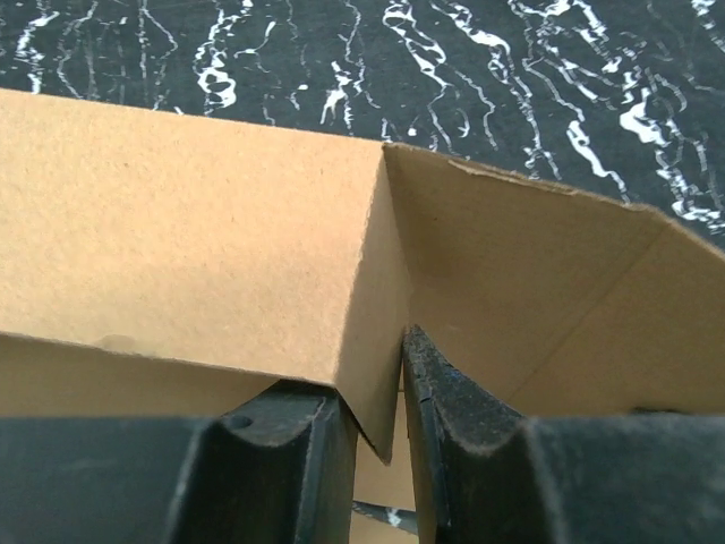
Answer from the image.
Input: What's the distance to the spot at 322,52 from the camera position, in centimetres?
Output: Roughly 38.8 centimetres.
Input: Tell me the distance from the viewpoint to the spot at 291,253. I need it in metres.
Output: Roughly 0.100 metres.
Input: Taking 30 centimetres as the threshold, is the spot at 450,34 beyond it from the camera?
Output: Yep.
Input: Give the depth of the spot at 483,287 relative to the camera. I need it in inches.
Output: Roughly 5.6 inches.
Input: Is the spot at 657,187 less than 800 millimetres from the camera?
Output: Yep.
